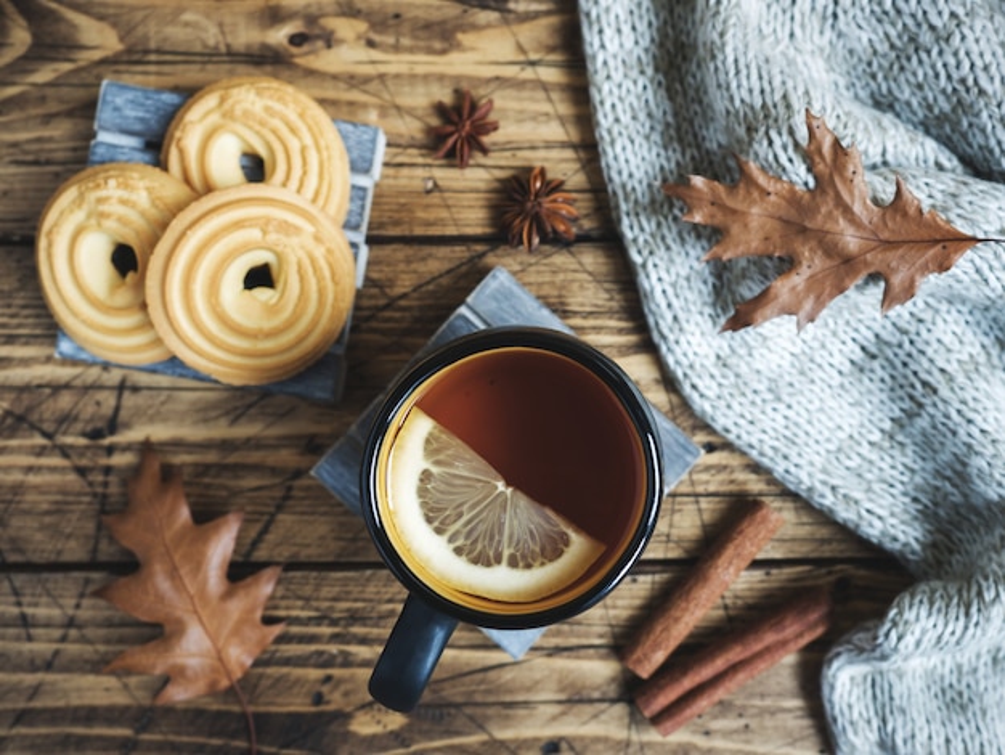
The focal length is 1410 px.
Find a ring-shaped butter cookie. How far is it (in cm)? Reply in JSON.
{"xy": [251, 285], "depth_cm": 46.1}
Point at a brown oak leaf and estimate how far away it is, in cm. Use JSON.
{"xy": [821, 233], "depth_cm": 42.4}
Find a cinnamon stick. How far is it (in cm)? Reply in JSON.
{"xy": [734, 649], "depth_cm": 46.5}
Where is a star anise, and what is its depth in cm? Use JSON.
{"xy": [538, 211], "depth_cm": 46.0}
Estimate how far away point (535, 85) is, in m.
0.469
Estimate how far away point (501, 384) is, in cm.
41.6
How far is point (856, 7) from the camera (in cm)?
44.9
